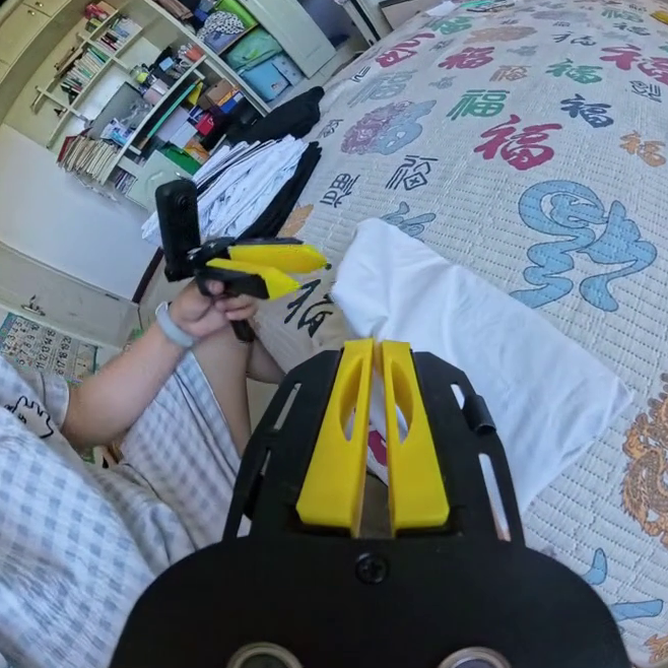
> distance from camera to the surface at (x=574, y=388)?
5.3 in
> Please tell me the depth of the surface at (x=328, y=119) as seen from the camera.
20.2 in
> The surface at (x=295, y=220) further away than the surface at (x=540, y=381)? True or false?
True
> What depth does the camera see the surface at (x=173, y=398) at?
12.8 in
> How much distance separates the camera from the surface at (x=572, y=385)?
5.4 in
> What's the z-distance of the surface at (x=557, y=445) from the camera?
5.2 in
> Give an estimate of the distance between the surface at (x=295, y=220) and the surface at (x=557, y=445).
17.5 in
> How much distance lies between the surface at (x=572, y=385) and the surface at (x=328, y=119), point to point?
25.2 in
